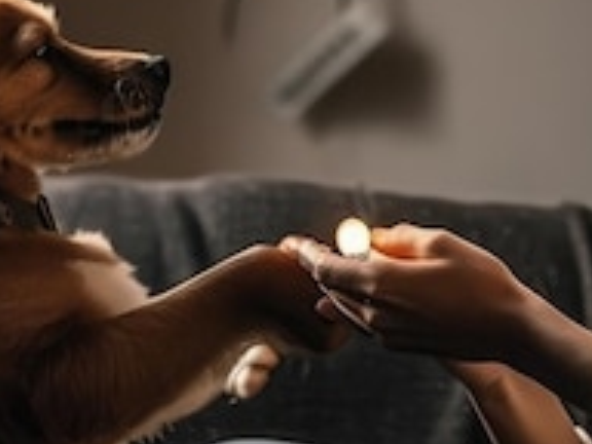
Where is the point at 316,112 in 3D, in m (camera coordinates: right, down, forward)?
(0.03, -0.14, 2.36)

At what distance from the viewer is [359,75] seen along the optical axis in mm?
2405

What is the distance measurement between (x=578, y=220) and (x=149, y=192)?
1.31 ft

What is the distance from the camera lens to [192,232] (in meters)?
1.62

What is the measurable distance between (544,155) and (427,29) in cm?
23

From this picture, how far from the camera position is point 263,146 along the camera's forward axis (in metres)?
2.31

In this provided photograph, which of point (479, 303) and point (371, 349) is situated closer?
point (479, 303)

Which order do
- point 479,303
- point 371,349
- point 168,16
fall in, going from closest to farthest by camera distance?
point 479,303
point 371,349
point 168,16

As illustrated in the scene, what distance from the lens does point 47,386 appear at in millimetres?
1070

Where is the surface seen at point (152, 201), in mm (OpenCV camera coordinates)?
(-129, -18, 1668)

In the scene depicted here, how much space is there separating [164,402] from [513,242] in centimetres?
64

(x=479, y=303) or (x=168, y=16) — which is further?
(x=168, y=16)

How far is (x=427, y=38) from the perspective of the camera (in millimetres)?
2455

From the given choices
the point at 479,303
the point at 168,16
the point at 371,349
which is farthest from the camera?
the point at 168,16

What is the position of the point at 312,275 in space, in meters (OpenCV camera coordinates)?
(0.01, 0.03, 1.02)

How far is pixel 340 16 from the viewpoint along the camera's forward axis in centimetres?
239

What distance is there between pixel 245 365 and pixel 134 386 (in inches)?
2.6

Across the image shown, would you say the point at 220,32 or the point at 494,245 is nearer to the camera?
the point at 494,245

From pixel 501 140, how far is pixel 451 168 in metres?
0.08

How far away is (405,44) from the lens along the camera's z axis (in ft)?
8.05

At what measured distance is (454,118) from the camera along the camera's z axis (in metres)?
2.43

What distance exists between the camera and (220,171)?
2319mm

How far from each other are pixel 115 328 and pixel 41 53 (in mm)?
190
